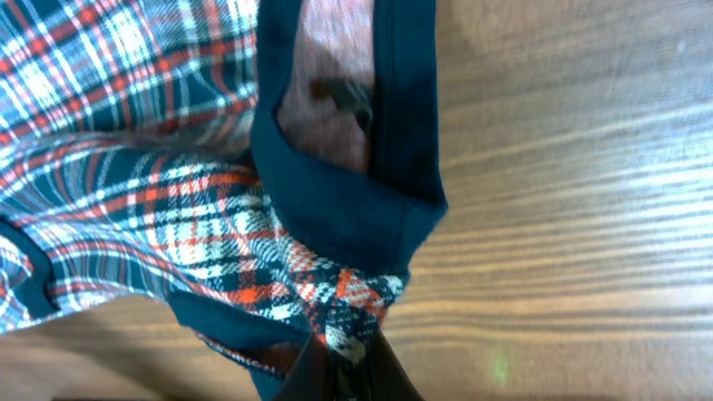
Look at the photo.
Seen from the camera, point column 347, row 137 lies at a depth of 17.8 centimetres.
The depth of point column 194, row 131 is 21.0 centimetres.
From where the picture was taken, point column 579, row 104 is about 16.7 centimetres away.
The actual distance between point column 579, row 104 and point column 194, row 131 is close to 20.3 centimetres.
